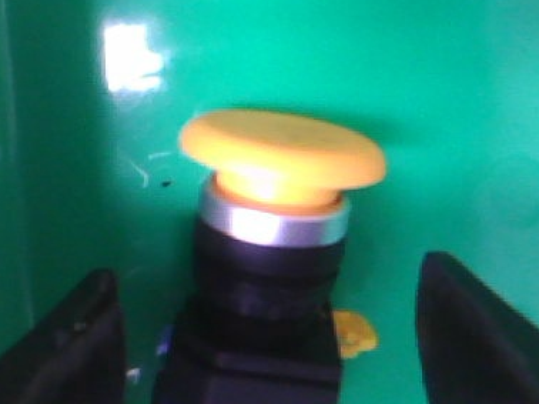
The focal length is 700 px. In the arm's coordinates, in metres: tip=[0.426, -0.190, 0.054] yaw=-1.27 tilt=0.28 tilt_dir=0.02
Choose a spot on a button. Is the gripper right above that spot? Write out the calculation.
Button: at (283, 154)
Where the gripper would land: (278, 303)
Offset right in the image: about 0.002 m
Offset up in the image: about 0.027 m
Image right, in the arm's axes = (cos(yaw), sin(yaw)) = (cos(-1.27), sin(-1.27)) = (0.296, -0.955)
Image up, in the arm's axes = (-sin(yaw), cos(yaw)) = (0.955, 0.296)
Move = offset right * image right + offset up * image up = 0.002 * (0.296, -0.955) + 0.027 * (0.955, 0.296) = (0.026, 0.006) m
New position = tip + move = (0.426, -0.190) + (0.026, 0.006) = (0.452, -0.184) m
Length of the move = sqrt(0.026^2 + 0.006^2) = 0.027 m
Lined up (within 0.02 m)? 0.027 >= 0.02, so no
